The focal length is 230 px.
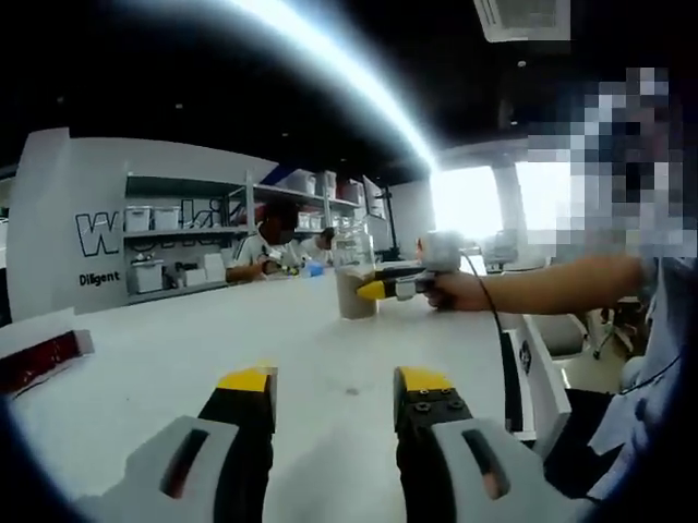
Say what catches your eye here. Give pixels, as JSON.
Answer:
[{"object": "dark red flat box", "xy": [38, 360]}]

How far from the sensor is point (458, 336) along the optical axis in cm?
26.3

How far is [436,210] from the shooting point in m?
4.920

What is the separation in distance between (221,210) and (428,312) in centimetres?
301.2

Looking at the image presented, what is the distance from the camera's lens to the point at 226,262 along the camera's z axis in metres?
1.556

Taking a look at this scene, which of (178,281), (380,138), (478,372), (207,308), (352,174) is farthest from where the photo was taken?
(352,174)

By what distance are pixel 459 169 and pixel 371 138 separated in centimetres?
242.0

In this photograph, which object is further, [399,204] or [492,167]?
[399,204]

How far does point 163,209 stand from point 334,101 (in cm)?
226.7

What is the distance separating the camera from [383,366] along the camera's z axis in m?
0.222

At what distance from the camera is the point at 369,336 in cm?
31.8

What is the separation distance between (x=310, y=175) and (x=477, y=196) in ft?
11.706

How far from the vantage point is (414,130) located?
3.228 metres

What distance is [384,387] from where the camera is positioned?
182 mm

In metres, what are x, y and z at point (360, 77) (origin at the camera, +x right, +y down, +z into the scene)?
(0.172, -1.902, 1.780)

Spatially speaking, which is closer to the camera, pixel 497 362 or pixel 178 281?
pixel 497 362

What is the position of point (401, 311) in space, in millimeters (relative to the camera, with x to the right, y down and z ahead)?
(111, 89, 422)

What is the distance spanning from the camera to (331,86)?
199.6 cm
